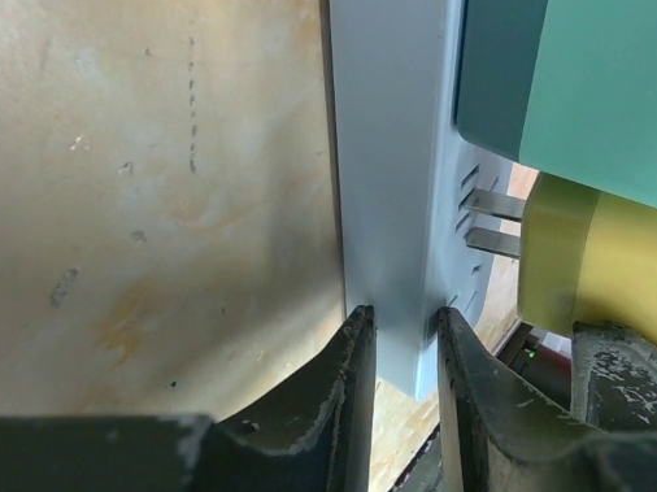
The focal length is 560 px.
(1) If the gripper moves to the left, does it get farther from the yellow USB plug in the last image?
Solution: Yes.
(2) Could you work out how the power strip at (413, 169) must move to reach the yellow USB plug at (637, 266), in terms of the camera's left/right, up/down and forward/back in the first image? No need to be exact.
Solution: 4 cm right, 2 cm down and 1 cm back.
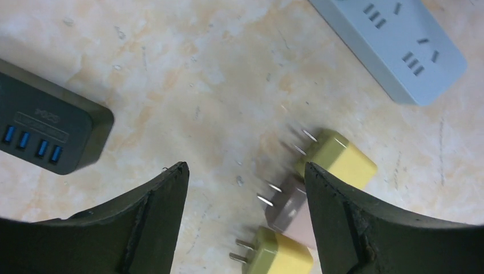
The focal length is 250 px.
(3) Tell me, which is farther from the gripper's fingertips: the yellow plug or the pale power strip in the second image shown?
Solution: The pale power strip.
